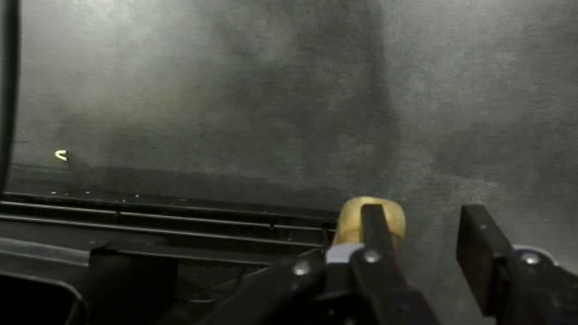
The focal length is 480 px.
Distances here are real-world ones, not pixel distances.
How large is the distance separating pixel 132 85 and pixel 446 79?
229 millimetres

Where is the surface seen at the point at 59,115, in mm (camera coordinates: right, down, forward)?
(-170, -34, 383)

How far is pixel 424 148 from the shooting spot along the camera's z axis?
0.361 metres

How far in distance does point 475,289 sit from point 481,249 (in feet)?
0.050

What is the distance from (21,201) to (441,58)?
1.015 feet

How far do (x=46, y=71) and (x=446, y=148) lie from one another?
0.300 metres

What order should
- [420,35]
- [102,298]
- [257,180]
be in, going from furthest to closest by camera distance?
[257,180]
[420,35]
[102,298]

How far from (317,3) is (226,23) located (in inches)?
2.57

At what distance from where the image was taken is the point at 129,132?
0.381 meters

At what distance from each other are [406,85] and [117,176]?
0.767 ft

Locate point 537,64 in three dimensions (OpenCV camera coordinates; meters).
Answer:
(0.179, -0.071, 0.335)

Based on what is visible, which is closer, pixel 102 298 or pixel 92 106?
pixel 102 298

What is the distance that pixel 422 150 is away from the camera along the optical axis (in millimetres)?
362

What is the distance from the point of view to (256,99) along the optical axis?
363mm

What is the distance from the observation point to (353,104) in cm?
35.7

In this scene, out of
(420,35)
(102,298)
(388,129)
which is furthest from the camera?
(388,129)

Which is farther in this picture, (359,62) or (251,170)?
(251,170)

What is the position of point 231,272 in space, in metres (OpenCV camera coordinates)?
(-0.045, 0.087, 0.385)

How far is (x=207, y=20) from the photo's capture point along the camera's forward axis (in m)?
0.349

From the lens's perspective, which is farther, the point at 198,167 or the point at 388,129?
the point at 198,167

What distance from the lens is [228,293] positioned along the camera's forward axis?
1.294 ft

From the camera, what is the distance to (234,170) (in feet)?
1.255

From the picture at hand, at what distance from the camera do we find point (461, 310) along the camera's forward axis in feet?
1.309
